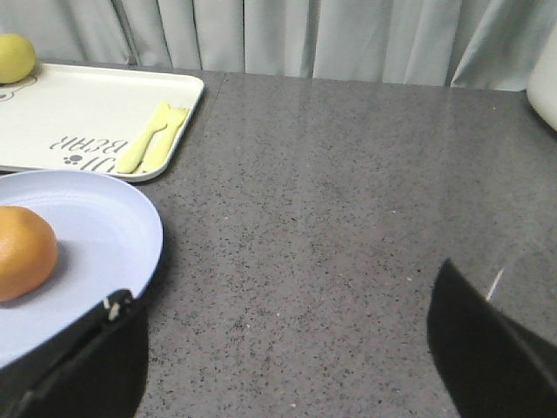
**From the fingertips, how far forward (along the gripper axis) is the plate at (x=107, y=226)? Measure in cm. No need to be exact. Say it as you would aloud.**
Twenty-seven centimetres.

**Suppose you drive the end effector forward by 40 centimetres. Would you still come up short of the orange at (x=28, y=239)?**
No.

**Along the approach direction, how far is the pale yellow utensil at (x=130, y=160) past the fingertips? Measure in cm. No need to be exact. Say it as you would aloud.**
Thirty-seven centimetres.

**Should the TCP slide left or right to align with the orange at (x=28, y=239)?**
Left.

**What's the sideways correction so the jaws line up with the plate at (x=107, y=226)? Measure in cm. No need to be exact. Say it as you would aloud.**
Left sixteen centimetres.

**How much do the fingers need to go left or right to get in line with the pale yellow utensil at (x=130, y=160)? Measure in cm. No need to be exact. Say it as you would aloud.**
Left seventeen centimetres.

